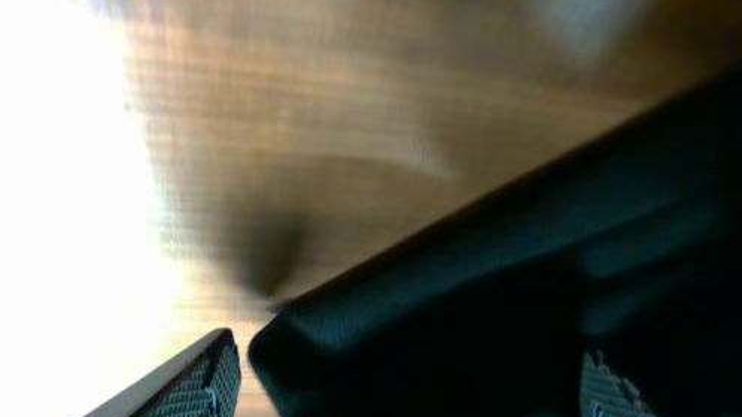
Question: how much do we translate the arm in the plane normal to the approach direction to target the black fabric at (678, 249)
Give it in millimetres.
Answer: It needs 53mm to the right and 20mm up.

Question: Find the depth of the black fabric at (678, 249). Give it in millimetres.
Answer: Looks like 92mm.

